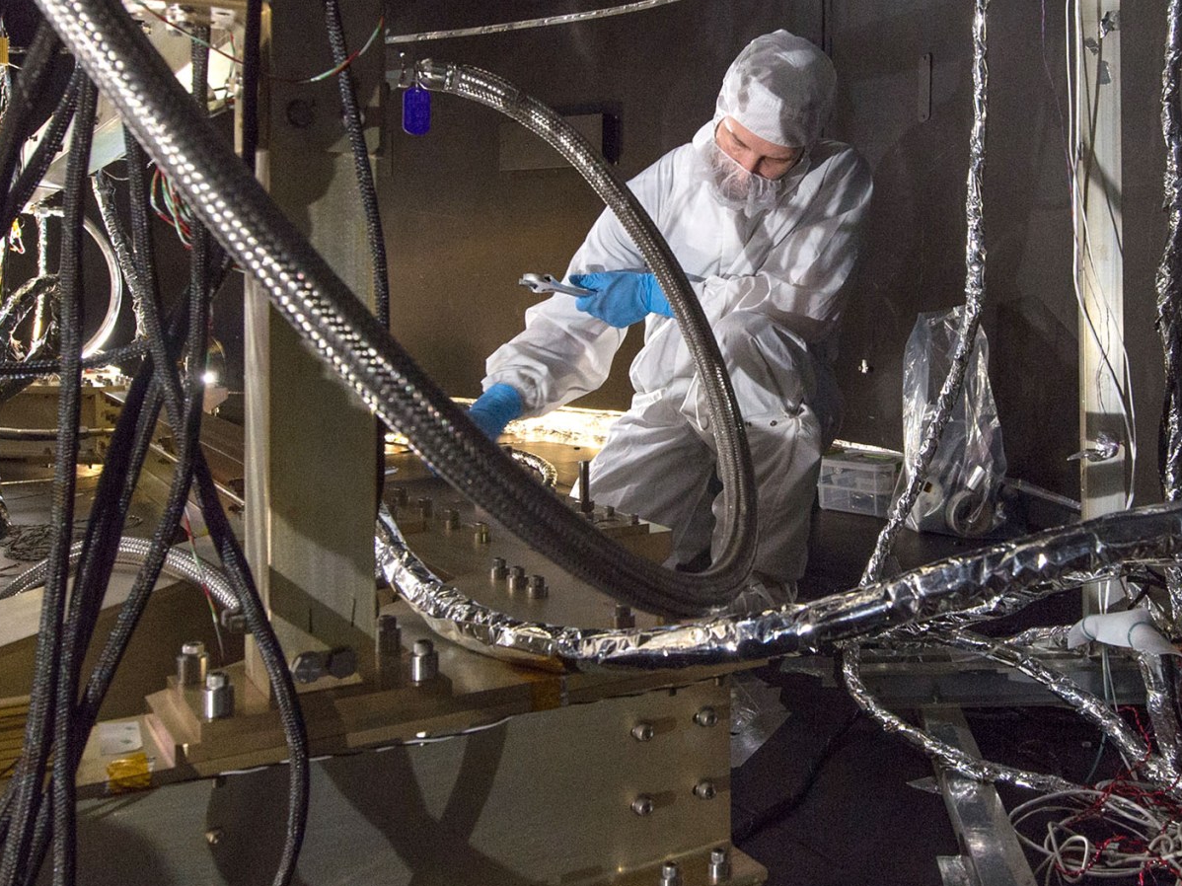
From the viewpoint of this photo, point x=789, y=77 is 243.5 centimeters away.
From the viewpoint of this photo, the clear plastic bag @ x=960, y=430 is 299.9 centimeters away.
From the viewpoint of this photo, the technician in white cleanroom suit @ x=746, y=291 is 256.5 centimeters away.
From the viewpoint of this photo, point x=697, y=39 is 403.6 centimeters away.
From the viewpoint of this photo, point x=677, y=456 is 268.2 centimeters away.
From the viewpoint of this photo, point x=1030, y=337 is 316.3 centimeters away.
